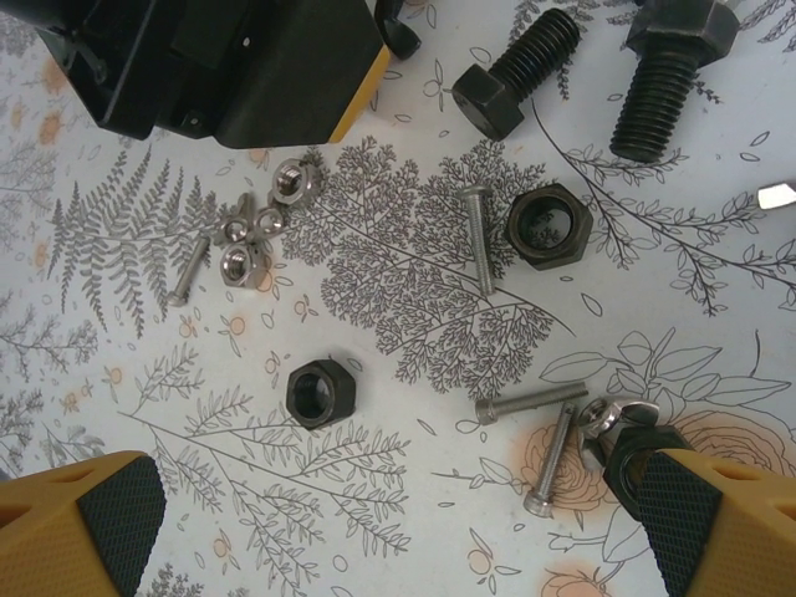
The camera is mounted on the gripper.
Assuming the axes x right, y down, z forward, what is the location of the black nut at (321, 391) in cm relative to the camera? (-3.1, 3.7, 19.4)
Determine the 3D coordinates of the slim silver screw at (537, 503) in the camera frame, defined as x right, y down, z forward, and express them in cm. (4.2, 6.2, 14.7)
